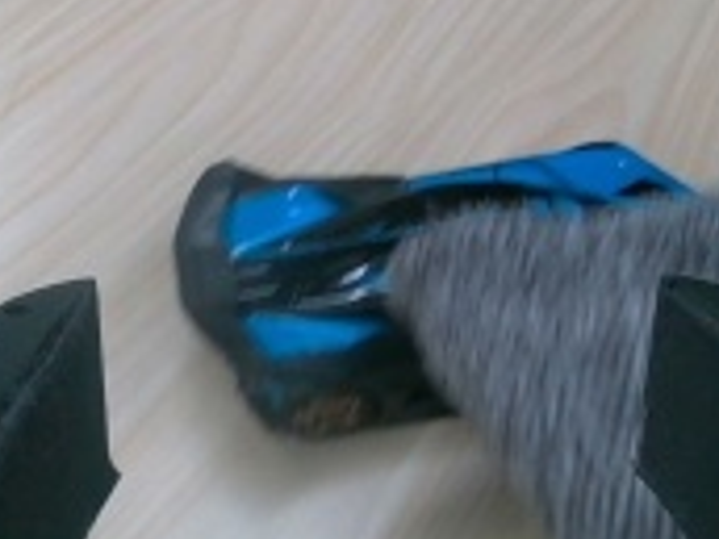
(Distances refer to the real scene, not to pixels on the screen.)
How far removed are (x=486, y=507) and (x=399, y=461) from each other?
0.023 metres

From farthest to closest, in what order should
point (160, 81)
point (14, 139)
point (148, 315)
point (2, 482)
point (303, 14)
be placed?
point (303, 14)
point (160, 81)
point (14, 139)
point (148, 315)
point (2, 482)

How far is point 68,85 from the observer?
0.995 feet

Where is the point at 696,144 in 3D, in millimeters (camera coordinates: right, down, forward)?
(108, -40, 303)

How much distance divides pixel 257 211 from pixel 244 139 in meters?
0.068

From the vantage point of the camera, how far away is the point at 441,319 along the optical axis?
165 mm

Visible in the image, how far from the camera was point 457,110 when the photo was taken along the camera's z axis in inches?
12.07

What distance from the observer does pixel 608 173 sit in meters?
0.255

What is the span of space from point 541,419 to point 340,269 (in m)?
0.079

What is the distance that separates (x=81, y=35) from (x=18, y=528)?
28.0 cm

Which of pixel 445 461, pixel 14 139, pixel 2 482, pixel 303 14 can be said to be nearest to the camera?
pixel 2 482

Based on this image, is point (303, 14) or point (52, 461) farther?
point (303, 14)

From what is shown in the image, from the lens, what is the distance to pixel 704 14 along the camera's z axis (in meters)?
0.352

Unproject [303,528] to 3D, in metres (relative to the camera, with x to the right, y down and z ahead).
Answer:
(-0.013, 0.060, 0.207)

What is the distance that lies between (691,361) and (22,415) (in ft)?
0.201

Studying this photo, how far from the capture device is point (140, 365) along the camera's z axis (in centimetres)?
23.2

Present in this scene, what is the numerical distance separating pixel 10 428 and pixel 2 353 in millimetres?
12

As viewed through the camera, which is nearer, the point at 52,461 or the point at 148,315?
the point at 52,461

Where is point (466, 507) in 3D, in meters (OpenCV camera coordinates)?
(0.024, 0.056, 0.213)

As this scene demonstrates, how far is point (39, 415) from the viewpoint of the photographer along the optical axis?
0.257ft

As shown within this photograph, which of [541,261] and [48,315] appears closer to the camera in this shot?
[48,315]

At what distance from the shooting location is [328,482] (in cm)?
21.5

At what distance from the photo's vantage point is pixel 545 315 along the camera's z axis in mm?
162
